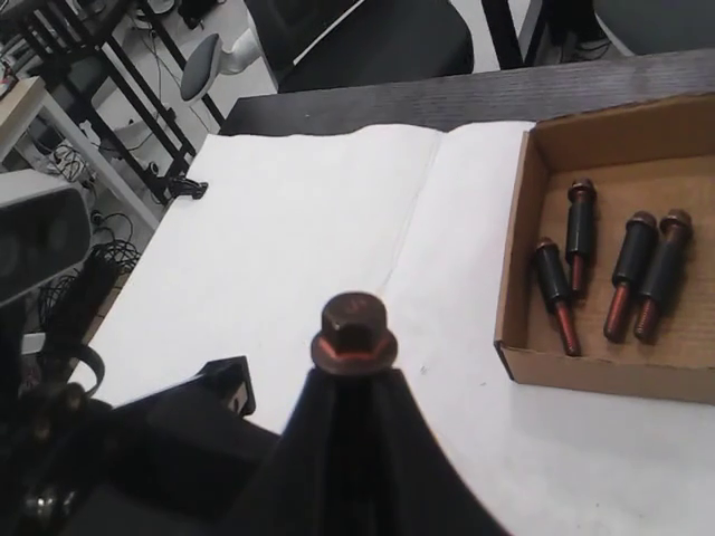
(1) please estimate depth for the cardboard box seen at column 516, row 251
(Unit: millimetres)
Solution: 384mm
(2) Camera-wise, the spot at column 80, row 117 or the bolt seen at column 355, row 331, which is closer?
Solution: the bolt seen at column 355, row 331
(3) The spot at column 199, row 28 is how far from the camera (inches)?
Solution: 125.4in
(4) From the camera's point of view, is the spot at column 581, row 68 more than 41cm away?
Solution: yes
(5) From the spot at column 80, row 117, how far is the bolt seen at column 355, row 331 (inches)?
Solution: 91.6in
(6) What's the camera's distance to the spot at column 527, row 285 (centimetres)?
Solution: 38.9cm
